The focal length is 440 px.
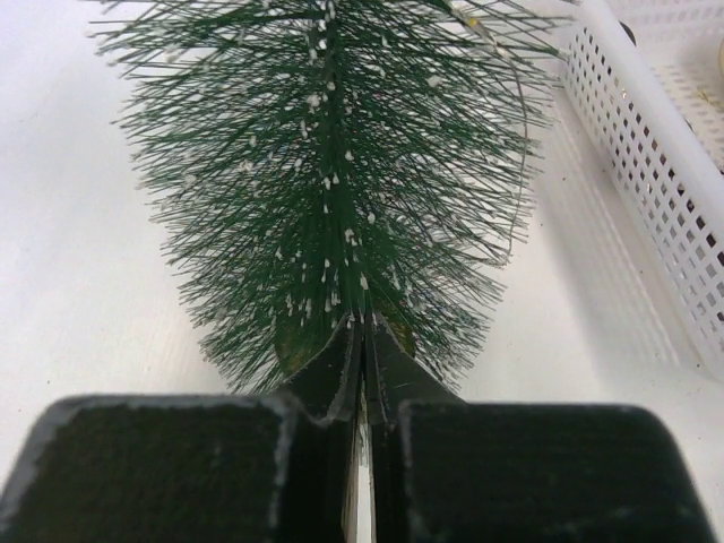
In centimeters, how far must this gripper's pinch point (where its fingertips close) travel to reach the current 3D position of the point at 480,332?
14.4

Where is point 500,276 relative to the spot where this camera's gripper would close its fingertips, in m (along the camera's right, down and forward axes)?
(0.089, -0.015, 0.142)

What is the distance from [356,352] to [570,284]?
22.4cm

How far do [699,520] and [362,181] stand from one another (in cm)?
13.3

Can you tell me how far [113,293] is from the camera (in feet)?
0.97

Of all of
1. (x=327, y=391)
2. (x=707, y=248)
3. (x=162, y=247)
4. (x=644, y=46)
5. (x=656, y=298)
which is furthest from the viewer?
(x=644, y=46)

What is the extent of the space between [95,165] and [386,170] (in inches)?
12.01

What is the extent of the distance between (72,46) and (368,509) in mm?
496

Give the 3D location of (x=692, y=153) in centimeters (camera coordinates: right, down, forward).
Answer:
(15.1, -5.6, 20.3)

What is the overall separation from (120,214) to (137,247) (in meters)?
0.04

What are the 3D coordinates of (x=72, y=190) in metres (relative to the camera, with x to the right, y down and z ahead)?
(-0.229, -0.065, 0.341)

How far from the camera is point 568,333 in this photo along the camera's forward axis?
0.887 ft

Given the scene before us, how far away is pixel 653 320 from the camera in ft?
0.89

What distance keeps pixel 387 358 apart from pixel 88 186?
0.34 metres

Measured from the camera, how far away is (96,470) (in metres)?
0.03

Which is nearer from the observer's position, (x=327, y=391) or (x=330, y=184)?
(x=327, y=391)

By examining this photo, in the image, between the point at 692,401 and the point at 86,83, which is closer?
the point at 692,401

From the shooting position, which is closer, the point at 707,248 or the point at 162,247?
the point at 707,248

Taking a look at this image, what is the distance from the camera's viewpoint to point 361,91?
0.14 m

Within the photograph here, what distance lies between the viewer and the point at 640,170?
0.878 feet

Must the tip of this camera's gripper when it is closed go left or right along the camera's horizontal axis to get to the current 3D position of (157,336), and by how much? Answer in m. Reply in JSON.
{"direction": "left", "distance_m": 0.132}

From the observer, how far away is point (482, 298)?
0.928 ft

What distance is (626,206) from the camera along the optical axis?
11.89 inches

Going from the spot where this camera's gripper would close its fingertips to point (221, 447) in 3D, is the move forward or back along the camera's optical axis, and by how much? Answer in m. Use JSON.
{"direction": "back", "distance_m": 0.118}

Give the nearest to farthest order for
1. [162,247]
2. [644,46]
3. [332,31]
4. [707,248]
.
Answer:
[332,31] < [707,248] < [162,247] < [644,46]

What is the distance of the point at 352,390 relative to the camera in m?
0.09

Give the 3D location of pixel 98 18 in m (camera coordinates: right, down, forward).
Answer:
(-0.279, -0.266, 0.454)
